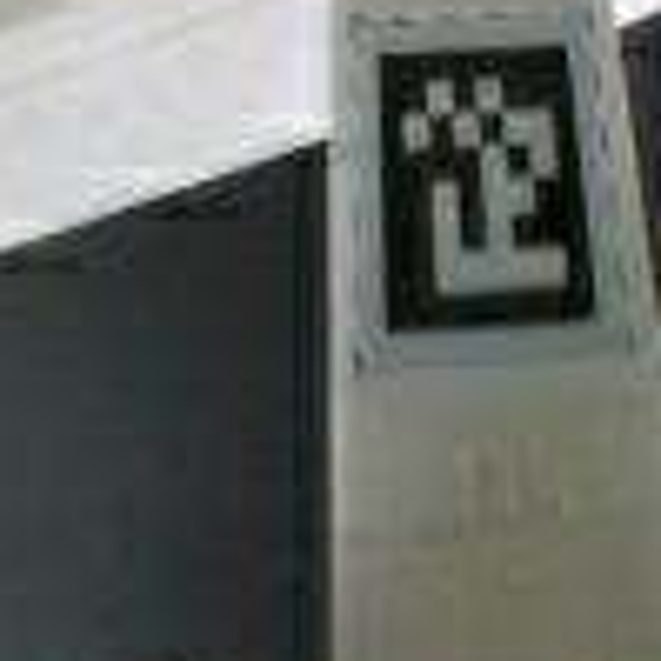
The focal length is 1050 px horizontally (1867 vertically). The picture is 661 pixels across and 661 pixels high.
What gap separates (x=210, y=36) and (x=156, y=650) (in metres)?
0.164

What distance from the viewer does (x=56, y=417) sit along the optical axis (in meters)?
0.278

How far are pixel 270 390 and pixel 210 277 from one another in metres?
0.028

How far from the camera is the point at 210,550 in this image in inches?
11.96

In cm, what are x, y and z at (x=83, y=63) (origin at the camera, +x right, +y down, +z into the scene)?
(-4.3, -2.6, 18.9)

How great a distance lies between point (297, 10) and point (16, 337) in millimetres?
110

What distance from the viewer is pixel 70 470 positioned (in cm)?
28.7

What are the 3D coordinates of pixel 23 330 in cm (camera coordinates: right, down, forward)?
(-7.2, 0.0, 26.4)

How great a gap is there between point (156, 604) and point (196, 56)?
0.481ft

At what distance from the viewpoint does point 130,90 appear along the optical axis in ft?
0.630

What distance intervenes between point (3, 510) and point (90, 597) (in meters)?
0.030

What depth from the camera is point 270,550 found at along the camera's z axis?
0.998 ft

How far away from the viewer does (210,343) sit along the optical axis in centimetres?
26.7

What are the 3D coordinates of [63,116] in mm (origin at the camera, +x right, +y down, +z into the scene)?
(-47, -22, 194)

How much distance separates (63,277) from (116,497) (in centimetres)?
4.9

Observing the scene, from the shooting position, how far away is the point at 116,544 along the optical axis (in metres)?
0.301

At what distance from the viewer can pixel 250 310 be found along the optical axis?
10.29 inches

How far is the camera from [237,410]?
0.278 meters

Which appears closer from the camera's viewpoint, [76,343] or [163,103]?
[163,103]
